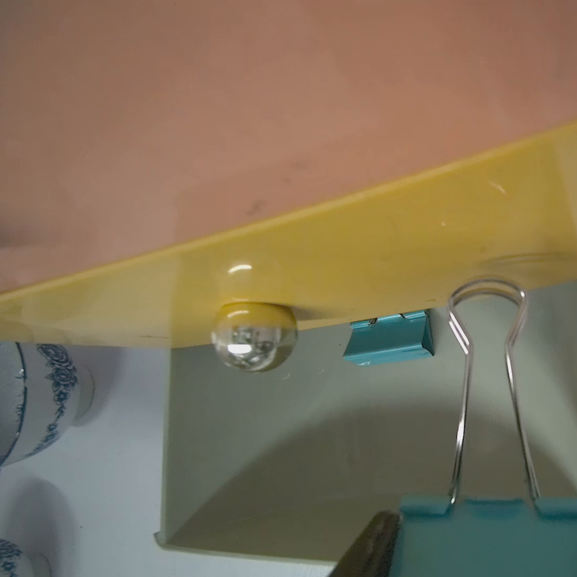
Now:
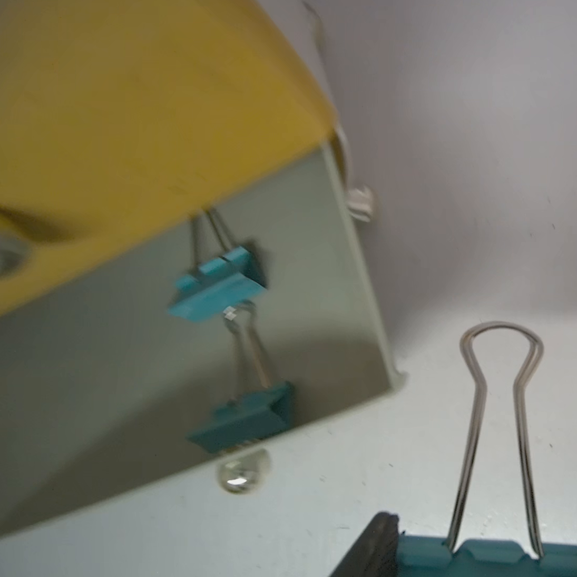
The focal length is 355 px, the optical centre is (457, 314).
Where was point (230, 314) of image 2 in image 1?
[392, 366]
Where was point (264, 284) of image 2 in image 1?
[432, 351]
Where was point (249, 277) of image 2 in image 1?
[423, 346]
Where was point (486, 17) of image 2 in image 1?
out of view
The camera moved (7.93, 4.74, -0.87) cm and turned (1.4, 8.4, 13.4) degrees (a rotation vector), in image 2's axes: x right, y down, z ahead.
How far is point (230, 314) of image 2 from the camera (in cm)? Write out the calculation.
In image 1: (392, 366)
Lens distortion: small
Without the rotation = (392, 366) rotated by (-1.4, -8.4, -13.4) degrees = (352, 397)
Disparity in x = 352 − 230 = 122 px
Pixels from centre = 352 − 457 = -105 px
Depth = (focal length × move right − pixels from centre × move ahead) ÷ disparity = (355 × 7.93 − (-105) × (-0.87)) ÷ 122 = (2815.15 − 91.35) ÷ 122 = 2723.8 ÷ 122 = 22.3 cm
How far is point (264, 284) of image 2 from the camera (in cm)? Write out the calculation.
In image 1: (432, 351)
Lens distortion: small
Without the rotation = (432, 351) rotated by (-1.4, -8.4, -13.4) degrees = (390, 372)
Disparity in x = 390 − 264 = 126 px
Pixels from centre = 390 − 457 = -67 px
Depth = (focal length × move right − pixels from centre × move ahead) ÷ disparity = (355 × 7.93 − (-67) × (-0.87)) ÷ 126 = (2815.15 − 58.29) ÷ 126 = 2756.86 ÷ 126 = 21.9 cm
